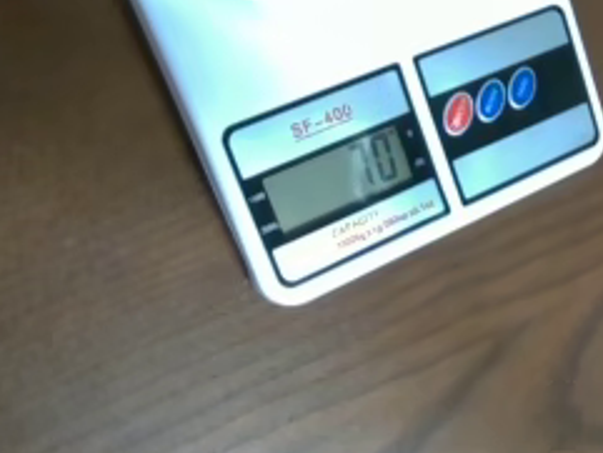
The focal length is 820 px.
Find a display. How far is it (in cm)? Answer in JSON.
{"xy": [326, 183], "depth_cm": 27.0}
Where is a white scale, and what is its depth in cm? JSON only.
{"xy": [381, 81], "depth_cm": 27.6}
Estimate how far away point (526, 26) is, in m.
0.299
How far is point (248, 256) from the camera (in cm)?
26.1
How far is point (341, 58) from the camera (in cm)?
26.9
